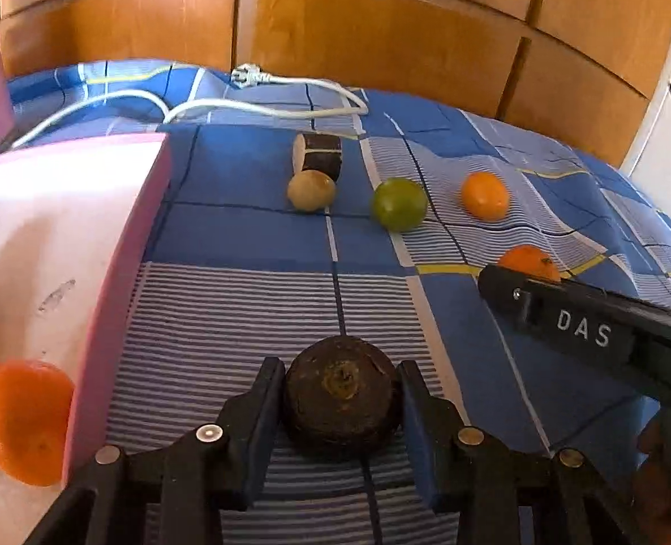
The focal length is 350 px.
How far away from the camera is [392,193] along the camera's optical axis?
193 millimetres

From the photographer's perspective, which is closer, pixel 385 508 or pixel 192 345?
pixel 385 508

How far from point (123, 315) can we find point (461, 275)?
0.17 metres

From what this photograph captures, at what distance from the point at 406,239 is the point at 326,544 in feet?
0.54

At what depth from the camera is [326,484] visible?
0.318 feet

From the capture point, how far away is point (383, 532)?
87 mm

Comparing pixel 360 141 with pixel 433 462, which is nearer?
pixel 433 462

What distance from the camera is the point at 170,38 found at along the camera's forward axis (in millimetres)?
318

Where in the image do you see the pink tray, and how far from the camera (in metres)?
[115,302], 0.112 metres

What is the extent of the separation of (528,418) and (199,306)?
5.92 inches

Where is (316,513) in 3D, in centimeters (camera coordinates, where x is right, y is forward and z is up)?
(-0.6, 8.9, -7.5)

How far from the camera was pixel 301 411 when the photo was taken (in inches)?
3.99

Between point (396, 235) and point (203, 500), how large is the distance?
0.570 ft

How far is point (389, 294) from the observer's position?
0.17m

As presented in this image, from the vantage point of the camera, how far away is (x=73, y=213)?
0.529ft

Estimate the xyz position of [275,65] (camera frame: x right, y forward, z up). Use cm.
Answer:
(-7.5, 37.3, 25.7)

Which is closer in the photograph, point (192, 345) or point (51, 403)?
point (51, 403)

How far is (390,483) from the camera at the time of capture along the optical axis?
100mm
